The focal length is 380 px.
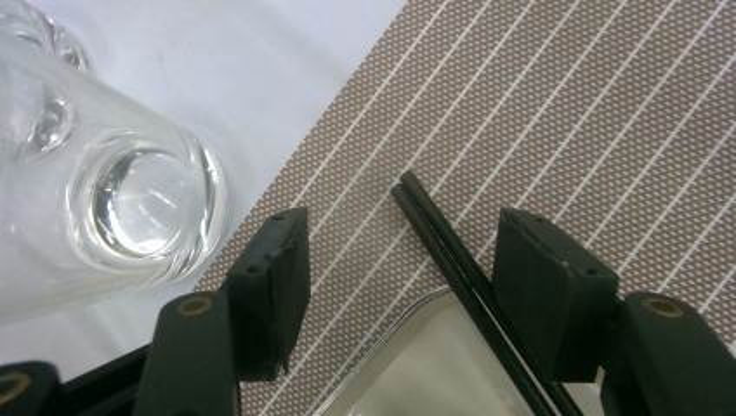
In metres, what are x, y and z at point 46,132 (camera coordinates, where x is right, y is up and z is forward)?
(-0.133, 0.032, 0.155)

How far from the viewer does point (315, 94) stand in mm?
143

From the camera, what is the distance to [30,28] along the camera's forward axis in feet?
0.49

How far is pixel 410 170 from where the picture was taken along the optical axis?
13.5 cm

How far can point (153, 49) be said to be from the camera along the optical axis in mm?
156

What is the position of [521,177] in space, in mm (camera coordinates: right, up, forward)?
(53, 11, 129)

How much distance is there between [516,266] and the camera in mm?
90

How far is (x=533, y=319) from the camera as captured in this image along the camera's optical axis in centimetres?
8.2

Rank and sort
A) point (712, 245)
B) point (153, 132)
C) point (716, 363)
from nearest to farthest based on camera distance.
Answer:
point (716, 363) < point (712, 245) < point (153, 132)

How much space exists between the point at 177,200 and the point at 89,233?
43mm

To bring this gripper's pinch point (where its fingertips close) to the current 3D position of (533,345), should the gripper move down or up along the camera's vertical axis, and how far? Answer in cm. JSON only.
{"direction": "down", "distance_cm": 2.2}

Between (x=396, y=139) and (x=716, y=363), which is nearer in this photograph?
(x=716, y=363)

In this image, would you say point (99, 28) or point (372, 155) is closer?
point (372, 155)

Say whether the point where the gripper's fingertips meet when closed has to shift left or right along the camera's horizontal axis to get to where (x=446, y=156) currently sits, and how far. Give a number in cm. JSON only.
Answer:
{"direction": "right", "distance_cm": 1.9}

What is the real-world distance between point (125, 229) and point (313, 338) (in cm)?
8.9

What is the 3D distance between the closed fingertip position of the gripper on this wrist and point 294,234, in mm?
35

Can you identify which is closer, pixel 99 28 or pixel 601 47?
pixel 601 47

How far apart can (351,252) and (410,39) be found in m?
0.08

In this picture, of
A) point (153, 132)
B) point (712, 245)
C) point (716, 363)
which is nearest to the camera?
point (716, 363)

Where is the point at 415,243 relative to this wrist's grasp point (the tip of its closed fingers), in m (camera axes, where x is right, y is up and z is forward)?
(0.008, -0.004, 0.021)

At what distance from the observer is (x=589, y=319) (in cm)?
7.0

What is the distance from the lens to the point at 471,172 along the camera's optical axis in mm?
132

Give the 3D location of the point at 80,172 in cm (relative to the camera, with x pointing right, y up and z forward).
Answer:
(-12.0, 1.6, 15.7)

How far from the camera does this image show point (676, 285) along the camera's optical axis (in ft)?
0.39

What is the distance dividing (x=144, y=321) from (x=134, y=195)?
2.00 inches

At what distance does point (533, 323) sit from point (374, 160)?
0.08 metres
